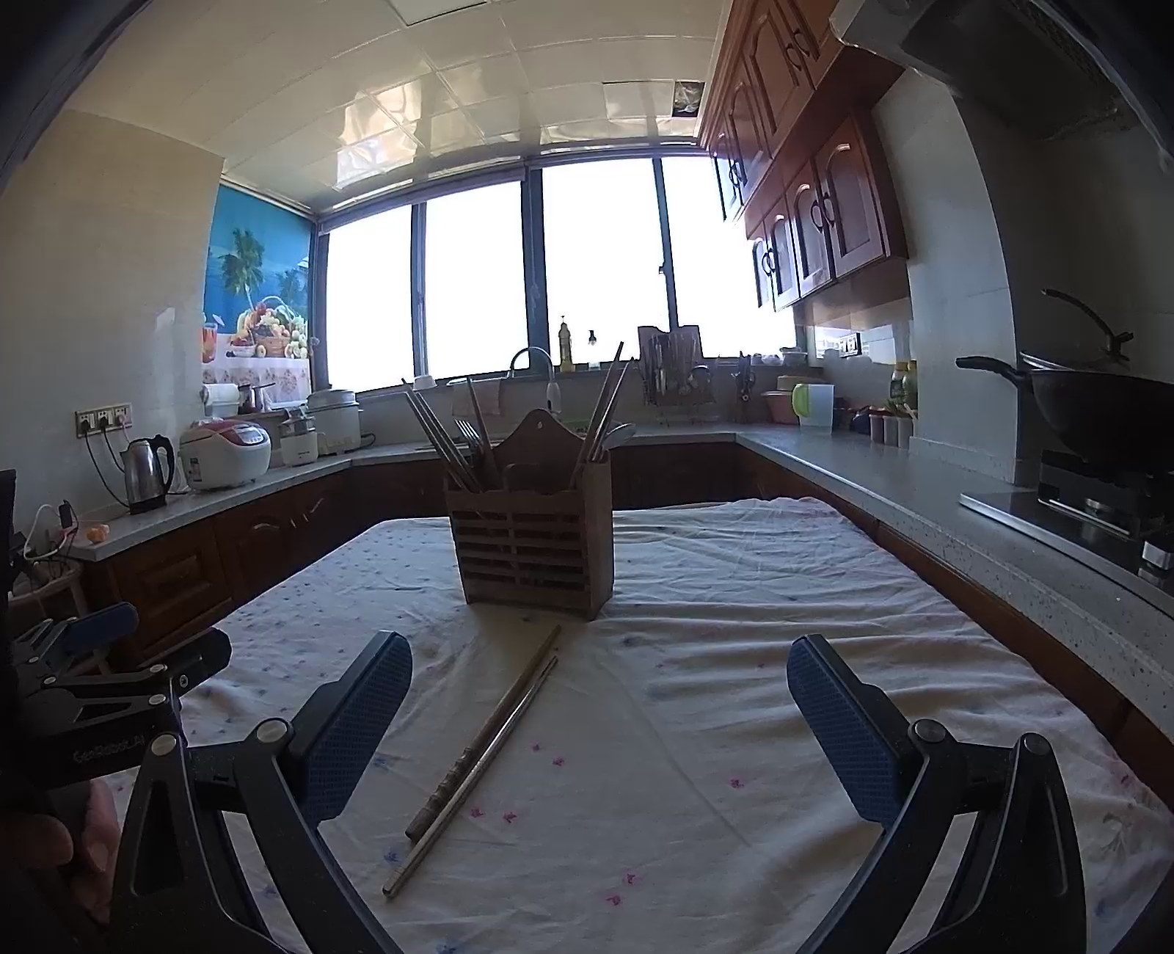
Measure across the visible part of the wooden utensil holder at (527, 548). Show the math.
Real span ≈ 15.4 cm
Edges: (457, 562), (612, 536)
Span in pixels = √((612 − 457)² + (562 − 536)²) = 157 px
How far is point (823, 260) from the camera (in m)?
1.07
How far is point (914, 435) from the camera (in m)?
0.87
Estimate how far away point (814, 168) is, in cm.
94.3
